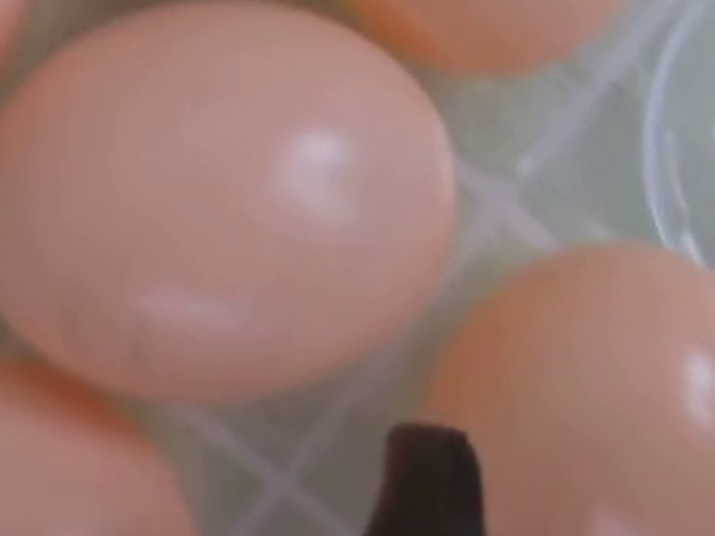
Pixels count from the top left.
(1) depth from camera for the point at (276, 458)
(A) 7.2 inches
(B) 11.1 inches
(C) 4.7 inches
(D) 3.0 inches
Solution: A
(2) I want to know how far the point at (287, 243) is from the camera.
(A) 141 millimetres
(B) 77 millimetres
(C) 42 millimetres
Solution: A
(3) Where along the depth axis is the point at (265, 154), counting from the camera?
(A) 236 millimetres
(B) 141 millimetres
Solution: B
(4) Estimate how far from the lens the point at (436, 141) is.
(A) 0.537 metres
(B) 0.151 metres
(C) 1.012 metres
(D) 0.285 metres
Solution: B
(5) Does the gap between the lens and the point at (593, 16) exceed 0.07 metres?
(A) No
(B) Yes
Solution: B
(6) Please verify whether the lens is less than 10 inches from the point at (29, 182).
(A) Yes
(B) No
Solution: A
